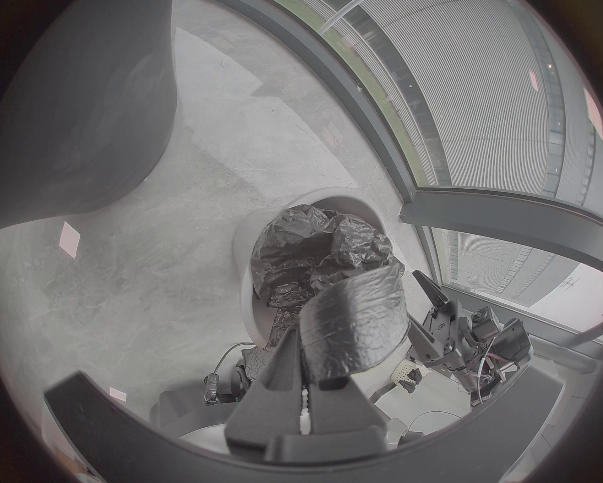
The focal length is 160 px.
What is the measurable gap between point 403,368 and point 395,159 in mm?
2091

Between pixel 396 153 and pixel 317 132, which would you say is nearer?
pixel 317 132

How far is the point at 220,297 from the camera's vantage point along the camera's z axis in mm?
351

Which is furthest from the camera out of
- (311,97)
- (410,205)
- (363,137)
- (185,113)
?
(410,205)

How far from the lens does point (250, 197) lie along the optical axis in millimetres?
345

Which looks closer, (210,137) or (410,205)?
(210,137)

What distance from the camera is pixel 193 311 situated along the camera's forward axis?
322mm

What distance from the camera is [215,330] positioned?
358 mm

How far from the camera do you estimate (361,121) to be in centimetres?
43.3

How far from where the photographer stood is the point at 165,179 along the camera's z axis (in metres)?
0.246

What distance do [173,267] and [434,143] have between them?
2.746 ft

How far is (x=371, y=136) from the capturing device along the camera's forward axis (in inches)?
18.45

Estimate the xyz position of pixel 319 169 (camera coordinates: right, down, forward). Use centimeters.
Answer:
(4.8, -20.0, 41.7)

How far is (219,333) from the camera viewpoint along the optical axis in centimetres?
36.3

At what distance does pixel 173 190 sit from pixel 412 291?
53.47 inches

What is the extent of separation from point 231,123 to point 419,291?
150.6 centimetres

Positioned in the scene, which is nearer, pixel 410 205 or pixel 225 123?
pixel 225 123

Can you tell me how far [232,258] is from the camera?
1.148 ft

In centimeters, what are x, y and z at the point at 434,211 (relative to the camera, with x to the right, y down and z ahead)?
(54.7, -13.0, 55.0)

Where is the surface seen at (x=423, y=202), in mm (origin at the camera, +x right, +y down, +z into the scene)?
(536, -179, 601)

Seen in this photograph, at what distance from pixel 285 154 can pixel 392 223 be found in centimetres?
54.3

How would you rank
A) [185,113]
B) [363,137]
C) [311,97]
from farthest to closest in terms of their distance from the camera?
[363,137]
[311,97]
[185,113]

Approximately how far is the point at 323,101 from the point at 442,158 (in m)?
0.464
